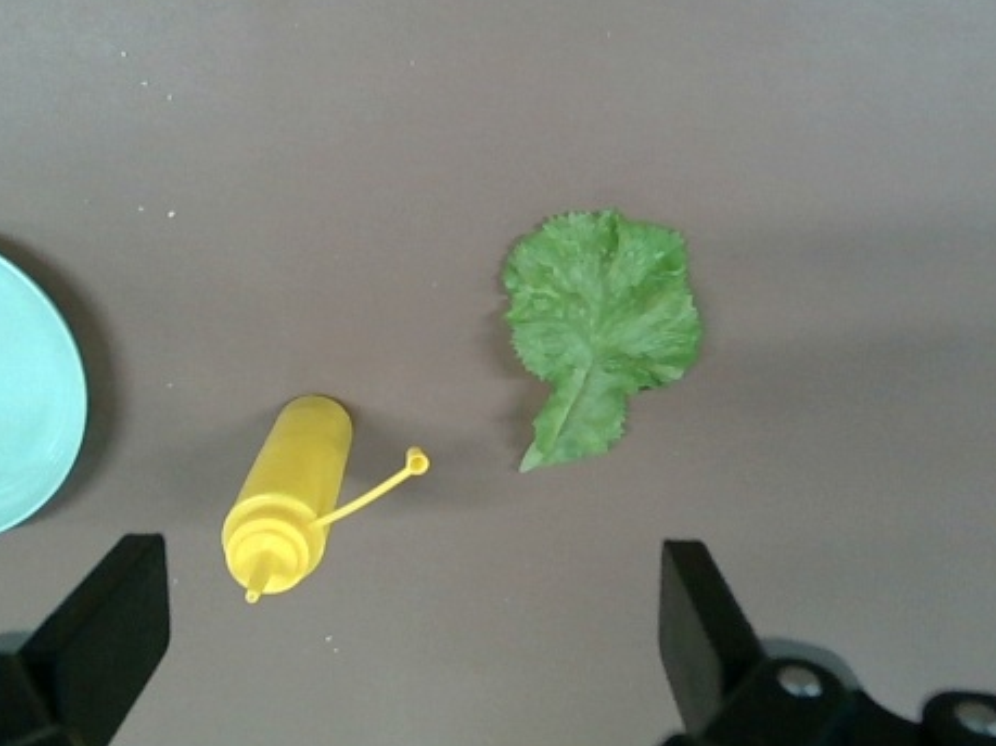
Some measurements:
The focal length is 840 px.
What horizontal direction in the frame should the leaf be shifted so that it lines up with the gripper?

Left.

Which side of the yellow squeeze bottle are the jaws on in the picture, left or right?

Right.

